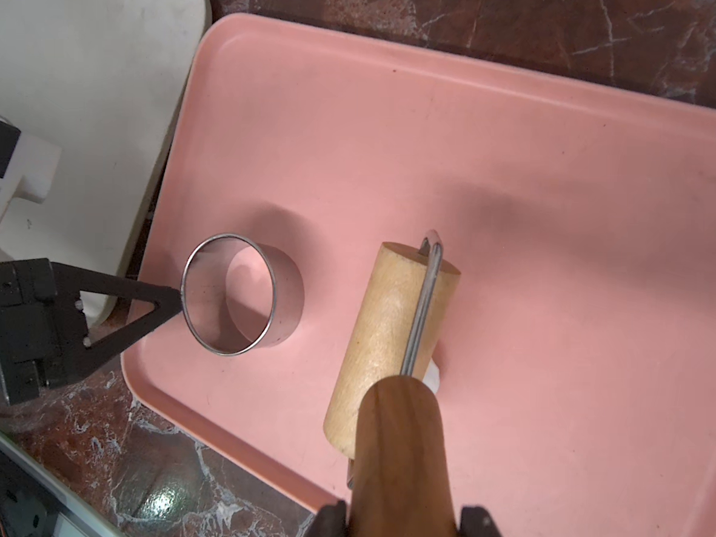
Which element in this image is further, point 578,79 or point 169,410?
point 169,410

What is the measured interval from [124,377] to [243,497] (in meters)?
0.123

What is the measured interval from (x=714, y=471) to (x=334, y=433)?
186 mm

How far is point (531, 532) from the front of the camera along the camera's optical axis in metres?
0.212

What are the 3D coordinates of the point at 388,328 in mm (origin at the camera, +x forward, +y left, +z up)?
(172, -14, -24)

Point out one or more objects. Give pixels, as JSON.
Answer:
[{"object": "dough", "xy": [433, 380]}]

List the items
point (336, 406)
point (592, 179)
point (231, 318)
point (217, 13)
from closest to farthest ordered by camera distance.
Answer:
point (336, 406) < point (592, 179) < point (231, 318) < point (217, 13)

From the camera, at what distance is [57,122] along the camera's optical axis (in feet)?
1.251

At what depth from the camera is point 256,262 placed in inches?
11.54

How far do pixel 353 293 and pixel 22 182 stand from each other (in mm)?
193

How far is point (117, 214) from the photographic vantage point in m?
0.348

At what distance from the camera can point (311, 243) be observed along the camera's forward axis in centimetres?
27.6

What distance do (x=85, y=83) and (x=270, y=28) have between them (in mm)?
182

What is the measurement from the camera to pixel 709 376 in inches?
7.15

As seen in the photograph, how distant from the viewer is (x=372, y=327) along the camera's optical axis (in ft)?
0.582

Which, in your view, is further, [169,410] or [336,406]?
[169,410]

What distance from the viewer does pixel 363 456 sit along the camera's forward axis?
0.297ft

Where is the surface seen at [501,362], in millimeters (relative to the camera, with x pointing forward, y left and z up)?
(222, -82, -50)
